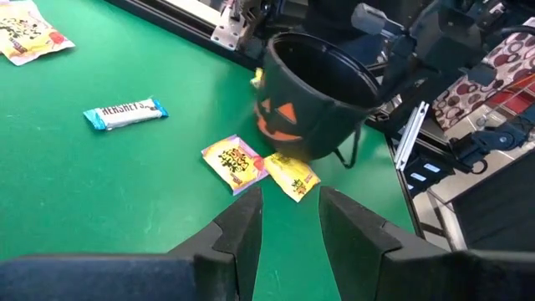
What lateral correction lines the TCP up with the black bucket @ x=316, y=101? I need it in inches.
Right by 1.8 in
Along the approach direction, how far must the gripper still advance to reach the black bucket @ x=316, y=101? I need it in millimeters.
227 mm
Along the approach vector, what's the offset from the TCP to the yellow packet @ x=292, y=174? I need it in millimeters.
272 mm
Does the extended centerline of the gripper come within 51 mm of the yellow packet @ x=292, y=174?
Nope
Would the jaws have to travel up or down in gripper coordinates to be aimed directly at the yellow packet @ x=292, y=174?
Down
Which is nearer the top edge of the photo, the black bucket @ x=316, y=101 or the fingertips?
The black bucket @ x=316, y=101
